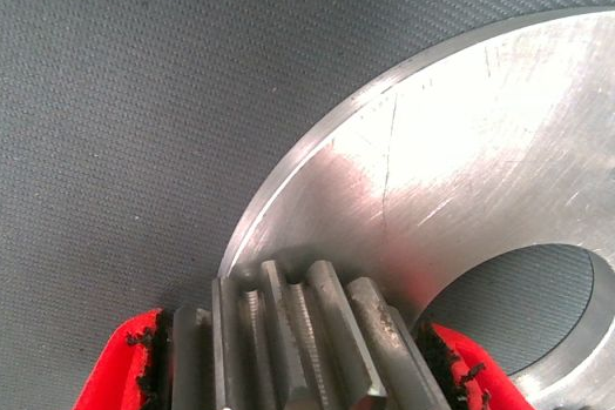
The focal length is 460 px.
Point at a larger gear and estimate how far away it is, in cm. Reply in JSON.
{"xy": [303, 380], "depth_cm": 6.3}
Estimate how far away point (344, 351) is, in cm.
6.9
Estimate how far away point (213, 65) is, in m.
0.078
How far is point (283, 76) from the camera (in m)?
0.080
